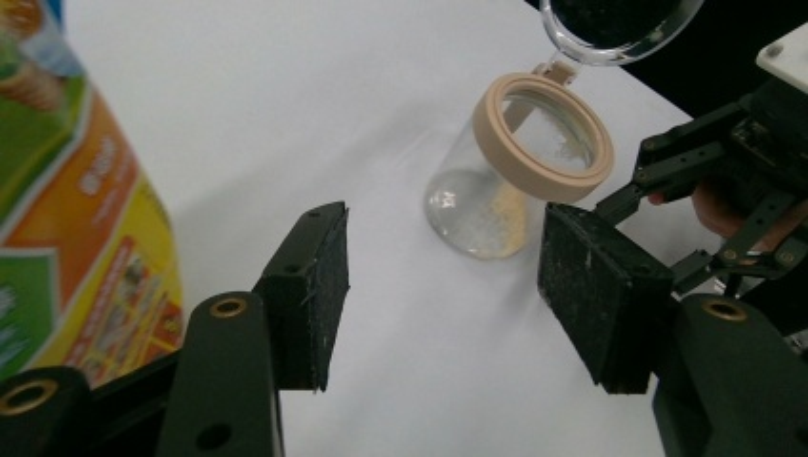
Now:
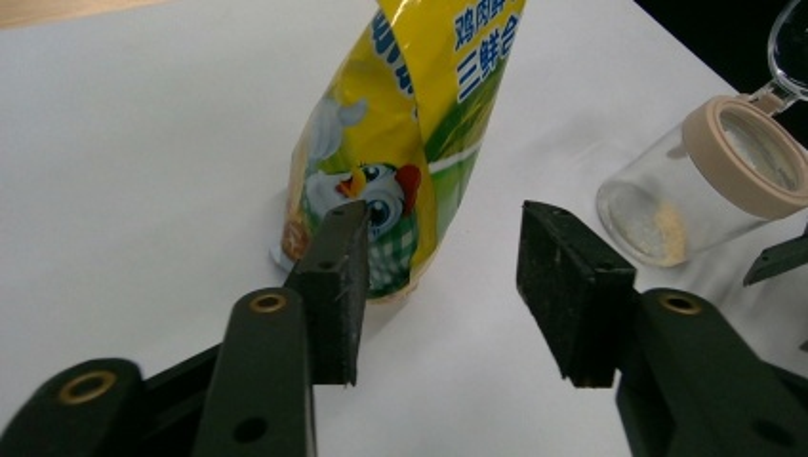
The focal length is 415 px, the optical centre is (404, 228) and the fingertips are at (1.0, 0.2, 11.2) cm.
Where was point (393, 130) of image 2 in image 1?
out of view
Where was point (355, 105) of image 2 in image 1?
out of view
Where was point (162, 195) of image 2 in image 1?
out of view
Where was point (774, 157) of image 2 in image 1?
[576, 127]
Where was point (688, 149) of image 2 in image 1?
[478, 141]
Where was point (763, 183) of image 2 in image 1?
[548, 172]
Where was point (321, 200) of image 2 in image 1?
out of view
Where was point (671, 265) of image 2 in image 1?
[510, 254]
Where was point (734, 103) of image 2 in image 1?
[522, 81]
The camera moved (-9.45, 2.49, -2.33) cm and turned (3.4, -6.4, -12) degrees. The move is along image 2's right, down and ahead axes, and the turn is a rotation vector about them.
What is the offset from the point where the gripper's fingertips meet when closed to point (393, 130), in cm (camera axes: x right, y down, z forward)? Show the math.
In image 1: out of view, so can't triangulate
Depth ≈ 13.3 cm
Right of the camera = (x − centre x) × depth ÷ focal length = (393 − 404) × 13.3 ÷ 415 = -0.4 cm
Down from the camera = (y − centre y) × depth ÷ focal length = (130 − 228) × 13.3 ÷ 415 = -3.1 cm
From the fingertips = (right, down, depth) − fingertips = (-0.4, -3.1, 13.3) − (1.0, 0.2, 11.2) = (-1.4, -3.3, 2.1) cm
Between the fingers? no
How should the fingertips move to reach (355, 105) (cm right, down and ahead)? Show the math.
In image 1: out of view, so can't triangulate
Depth ≈ 13.4 cm
Right of the camera = (x − centre x) × depth ÷ focal length = (355 − 404) × 13.4 ÷ 415 = -1.6 cm
Down from the camera = (y − centre y) × depth ÷ focal length = (105 − 228) × 13.4 ÷ 415 = -4.0 cm
From the fingertips = (right, down, depth) − fingertips = (-1.6, -4.0, 13.4) − (1.0, 0.2, 11.2) = (-2.6, -4.2, 2.2) cm
Between the fingers? no
